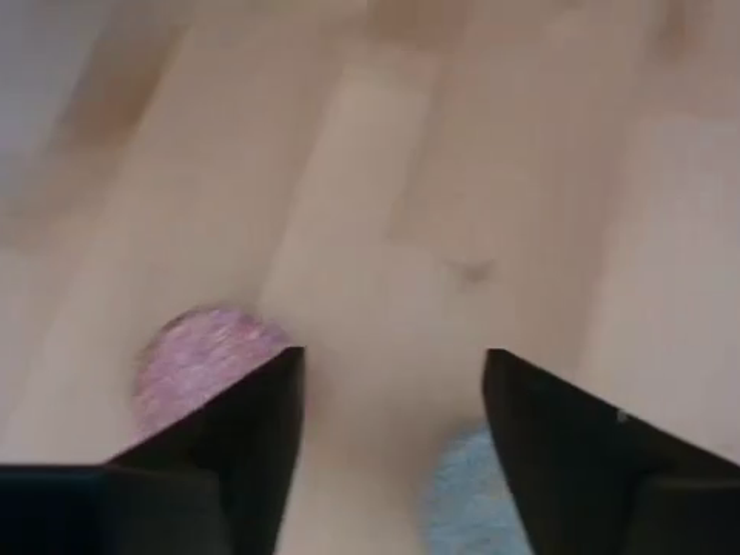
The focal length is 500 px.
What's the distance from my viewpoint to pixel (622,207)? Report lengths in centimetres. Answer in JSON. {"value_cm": 23}
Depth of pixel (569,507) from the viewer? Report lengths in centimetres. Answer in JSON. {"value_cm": 7}
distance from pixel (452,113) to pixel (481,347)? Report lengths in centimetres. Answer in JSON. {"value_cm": 11}
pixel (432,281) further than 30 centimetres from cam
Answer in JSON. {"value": false}
